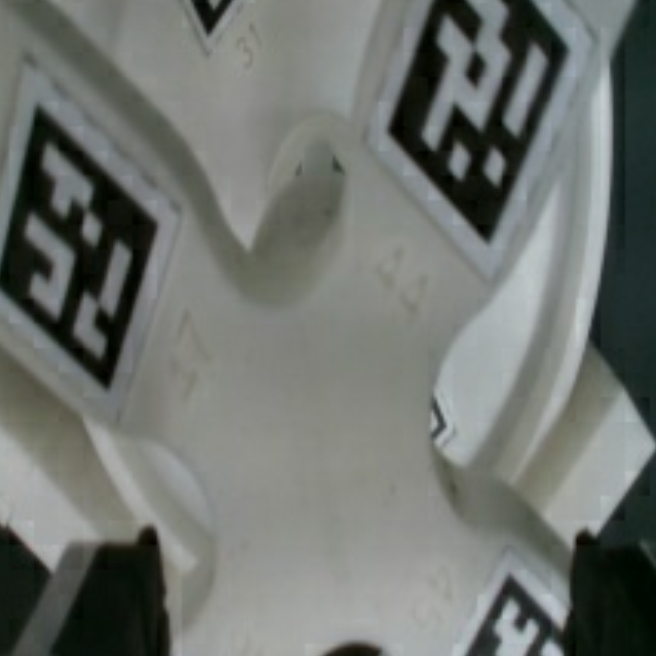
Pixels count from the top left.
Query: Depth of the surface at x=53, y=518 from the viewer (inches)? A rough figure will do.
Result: ~7 in
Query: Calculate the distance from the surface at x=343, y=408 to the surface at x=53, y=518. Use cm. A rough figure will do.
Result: ~15 cm
